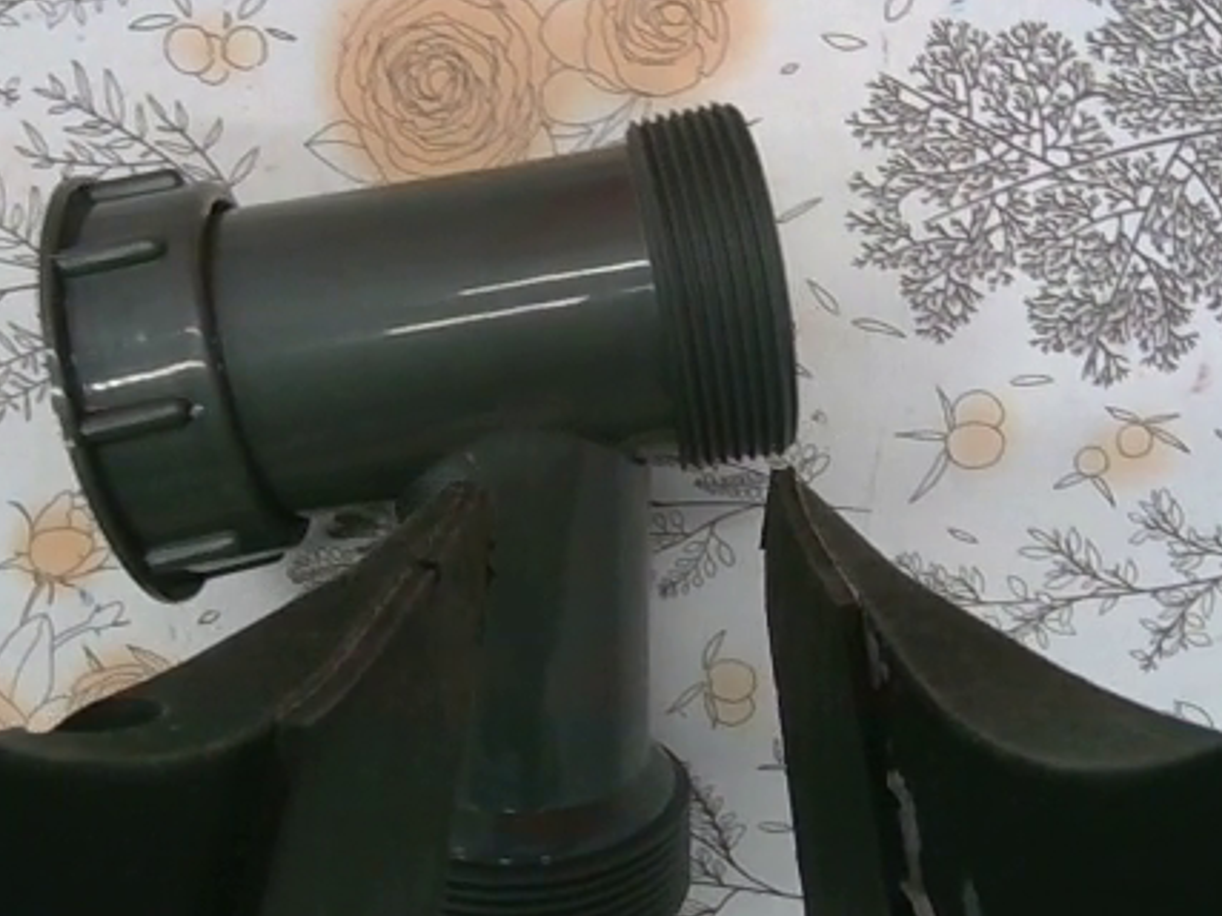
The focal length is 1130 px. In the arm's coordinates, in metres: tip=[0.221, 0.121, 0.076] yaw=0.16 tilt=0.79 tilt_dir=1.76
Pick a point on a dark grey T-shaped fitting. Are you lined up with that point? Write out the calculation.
Dark grey T-shaped fitting: at (530, 330)
Where the gripper would land, going straight down: (633, 477)
Gap right in the image ~ -0.015 m
Gap up in the image ~ 0.023 m
Image right, in the arm's axes = (cos(yaw), sin(yaw)) = (cos(0.16), sin(0.16)) = (0.987, 0.159)
Image up, in the arm's axes = (-sin(yaw), cos(yaw)) = (-0.159, 0.987)
Move = gap right * image right + gap up * image up = -0.015 * (0.987, 0.159) + 0.023 * (-0.159, 0.987) = (-0.018, 0.020) m
Goal = tip + move = (0.221, 0.121) + (-0.018, 0.020) = (0.203, 0.141) m
Length of the move = sqrt((-0.018)**2 + 0.020**2) = 0.027 m
Lined up (within 0.02 m)? 0.027 >= 0.02, so no
